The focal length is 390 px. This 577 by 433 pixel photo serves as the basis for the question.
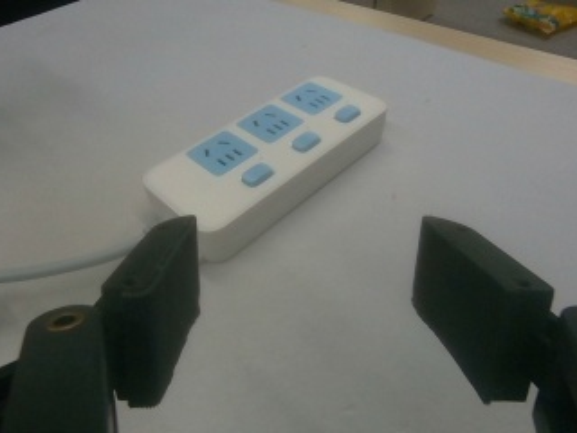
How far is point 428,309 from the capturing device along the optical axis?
0.303 feet

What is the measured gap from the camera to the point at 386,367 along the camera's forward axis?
0.601ft

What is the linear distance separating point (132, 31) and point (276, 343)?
0.420 meters

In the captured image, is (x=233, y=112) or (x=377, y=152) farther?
(x=233, y=112)

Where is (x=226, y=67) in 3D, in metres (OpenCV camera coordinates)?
(-0.061, -0.147, 0.383)

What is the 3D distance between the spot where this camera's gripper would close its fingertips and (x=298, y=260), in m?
0.113

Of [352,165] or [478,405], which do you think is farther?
[352,165]

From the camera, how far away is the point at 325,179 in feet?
0.851

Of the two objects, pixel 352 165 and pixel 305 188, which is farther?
pixel 352 165

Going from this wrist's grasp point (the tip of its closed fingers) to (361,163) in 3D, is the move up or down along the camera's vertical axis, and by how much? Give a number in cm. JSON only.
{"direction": "up", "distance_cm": 4.4}

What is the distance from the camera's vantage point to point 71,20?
478 millimetres

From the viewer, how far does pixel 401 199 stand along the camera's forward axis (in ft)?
0.840

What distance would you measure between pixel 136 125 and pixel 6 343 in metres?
0.192

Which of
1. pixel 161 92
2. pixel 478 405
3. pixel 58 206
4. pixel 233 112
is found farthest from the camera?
pixel 161 92

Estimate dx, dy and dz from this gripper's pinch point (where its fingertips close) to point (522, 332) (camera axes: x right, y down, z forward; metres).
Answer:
(0.036, 0.014, -0.043)

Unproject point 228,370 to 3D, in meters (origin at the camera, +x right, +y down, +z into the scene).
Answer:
(-0.028, 0.072, 0.183)

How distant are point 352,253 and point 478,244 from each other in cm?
14.4

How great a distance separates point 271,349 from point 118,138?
218mm

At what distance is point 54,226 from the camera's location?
24.7 cm

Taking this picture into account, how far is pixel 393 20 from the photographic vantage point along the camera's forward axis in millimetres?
479

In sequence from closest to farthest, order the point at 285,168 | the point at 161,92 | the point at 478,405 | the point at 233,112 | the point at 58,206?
1. the point at 478,405
2. the point at 285,168
3. the point at 58,206
4. the point at 233,112
5. the point at 161,92

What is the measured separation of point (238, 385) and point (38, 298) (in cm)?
12.4

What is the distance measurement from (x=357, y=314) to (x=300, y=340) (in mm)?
33

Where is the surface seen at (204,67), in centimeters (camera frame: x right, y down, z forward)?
(-8.3, -14.8, 38.5)

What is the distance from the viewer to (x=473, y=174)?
271 millimetres

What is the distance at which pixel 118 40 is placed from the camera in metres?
0.434

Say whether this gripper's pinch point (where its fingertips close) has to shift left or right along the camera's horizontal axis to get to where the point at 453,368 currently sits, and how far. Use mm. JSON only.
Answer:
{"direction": "right", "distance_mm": 71}
